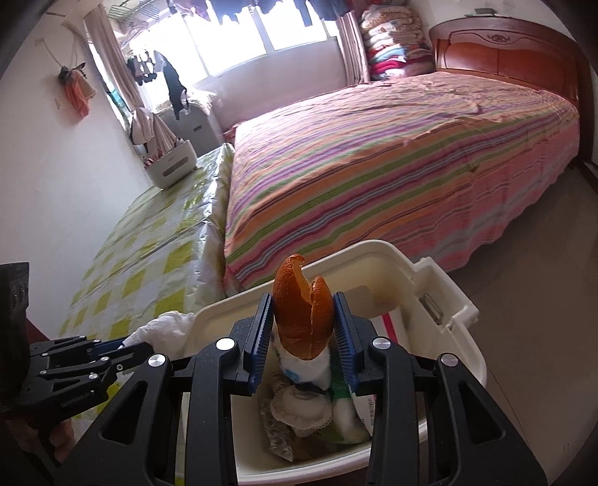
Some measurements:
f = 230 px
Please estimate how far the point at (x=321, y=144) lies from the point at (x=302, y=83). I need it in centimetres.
Around 249.0 cm, point to point.
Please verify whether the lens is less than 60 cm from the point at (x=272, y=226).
yes
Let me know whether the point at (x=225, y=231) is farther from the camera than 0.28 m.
yes
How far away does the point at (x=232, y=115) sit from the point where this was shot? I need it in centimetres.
Estimated at 228.3 cm.
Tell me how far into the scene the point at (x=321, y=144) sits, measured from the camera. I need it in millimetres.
Close to 450 mm.
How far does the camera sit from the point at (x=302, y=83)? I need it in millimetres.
About 2246 mm from the camera.
